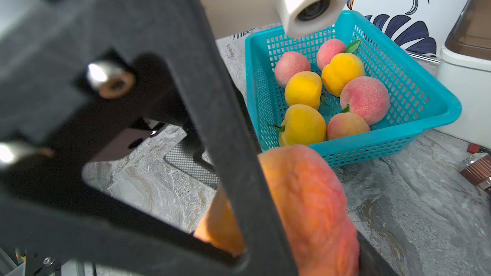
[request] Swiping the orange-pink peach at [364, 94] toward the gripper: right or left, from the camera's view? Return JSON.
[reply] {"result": "left"}
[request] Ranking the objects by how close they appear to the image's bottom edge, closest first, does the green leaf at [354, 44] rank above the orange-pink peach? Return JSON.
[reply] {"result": "no"}
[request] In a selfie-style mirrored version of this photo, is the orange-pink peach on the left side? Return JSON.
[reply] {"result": "yes"}
